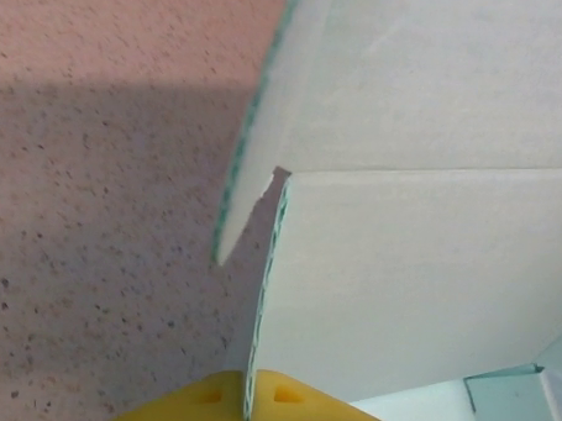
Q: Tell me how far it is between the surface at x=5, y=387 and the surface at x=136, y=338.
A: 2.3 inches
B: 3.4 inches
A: A: 2.3 inches
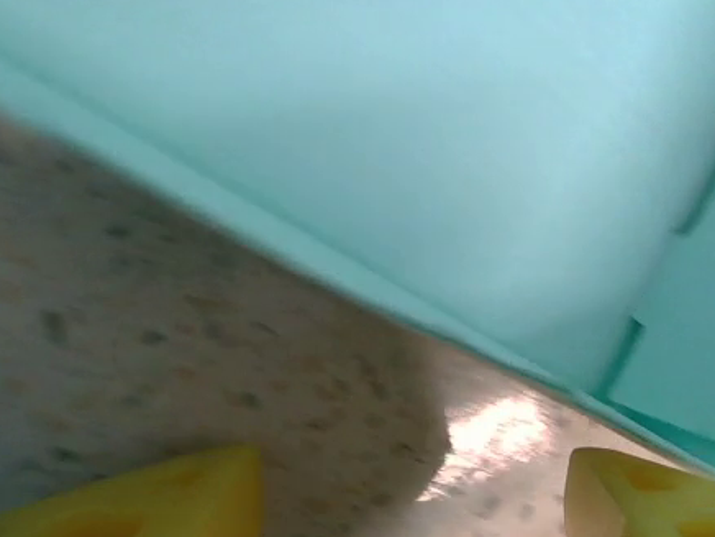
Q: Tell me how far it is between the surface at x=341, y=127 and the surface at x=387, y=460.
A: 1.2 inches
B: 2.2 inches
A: B: 2.2 inches
